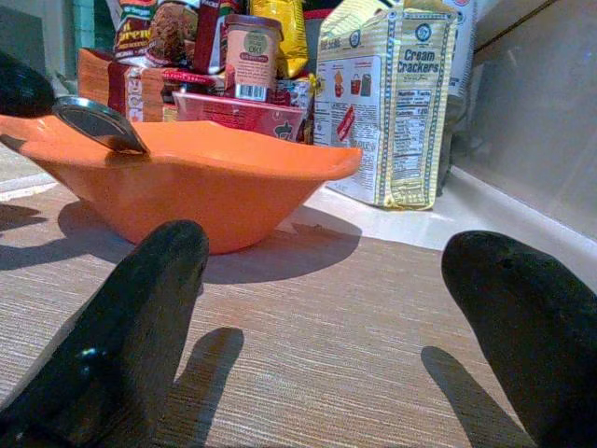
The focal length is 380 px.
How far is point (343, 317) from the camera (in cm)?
15.7
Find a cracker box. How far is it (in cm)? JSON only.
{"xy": [395, 103], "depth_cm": 33.1}
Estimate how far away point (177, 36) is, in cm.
45.9
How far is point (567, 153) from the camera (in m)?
0.245
